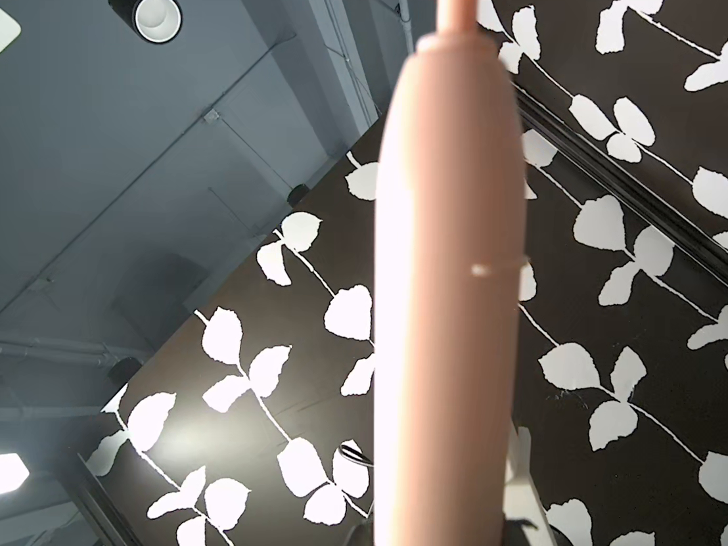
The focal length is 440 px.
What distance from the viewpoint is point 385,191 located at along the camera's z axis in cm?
6.6

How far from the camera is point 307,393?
796mm

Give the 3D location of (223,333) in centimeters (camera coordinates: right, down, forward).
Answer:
(-24.6, 10.4, 85.6)

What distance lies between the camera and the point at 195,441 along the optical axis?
2.706 feet

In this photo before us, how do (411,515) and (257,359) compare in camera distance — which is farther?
(257,359)

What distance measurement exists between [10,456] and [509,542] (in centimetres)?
89.9

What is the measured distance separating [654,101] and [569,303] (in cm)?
32.4

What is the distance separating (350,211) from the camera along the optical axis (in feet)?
2.784

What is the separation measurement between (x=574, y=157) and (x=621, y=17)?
0.889ft

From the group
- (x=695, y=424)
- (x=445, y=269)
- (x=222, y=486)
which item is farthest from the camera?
(x=222, y=486)

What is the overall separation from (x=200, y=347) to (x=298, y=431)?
0.235 meters

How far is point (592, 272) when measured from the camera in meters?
0.731

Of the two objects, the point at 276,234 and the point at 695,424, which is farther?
the point at 276,234

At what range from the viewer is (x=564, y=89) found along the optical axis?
71.2cm

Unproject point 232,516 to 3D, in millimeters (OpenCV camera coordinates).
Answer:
(-212, 383, 781)

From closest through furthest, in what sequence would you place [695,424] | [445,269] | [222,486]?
1. [445,269]
2. [695,424]
3. [222,486]

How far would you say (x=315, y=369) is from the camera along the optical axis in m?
0.802

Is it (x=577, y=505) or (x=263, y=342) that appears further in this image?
(x=263, y=342)

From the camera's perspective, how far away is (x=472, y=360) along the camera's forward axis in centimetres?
6.3

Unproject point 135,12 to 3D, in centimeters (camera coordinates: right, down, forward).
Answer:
(-66.5, -72.6, 146.4)

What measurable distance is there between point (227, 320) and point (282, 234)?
177 mm

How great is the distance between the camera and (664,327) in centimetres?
68.5

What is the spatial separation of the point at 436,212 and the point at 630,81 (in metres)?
0.695
